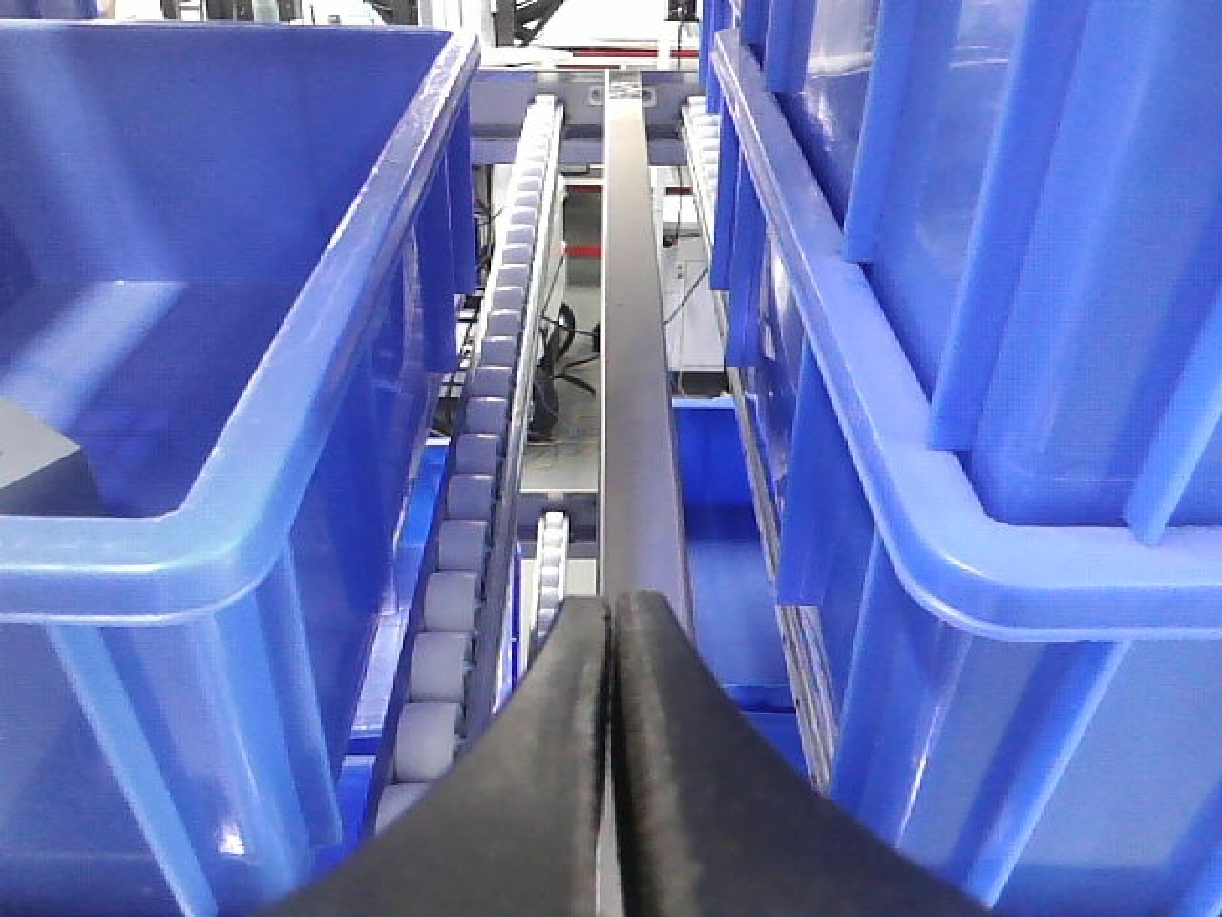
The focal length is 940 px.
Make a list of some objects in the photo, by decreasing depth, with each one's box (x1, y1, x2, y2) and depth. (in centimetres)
- blue plastic bin: [0, 21, 475, 915], 63.5 cm
- roller conveyor rail: [367, 96, 563, 829], 38.7 cm
- gray box: [0, 397, 101, 516], 34.9 cm
- blue plastic bin: [714, 31, 1222, 917], 22.8 cm
- blue plastic bin: [741, 0, 1222, 543], 18.3 cm

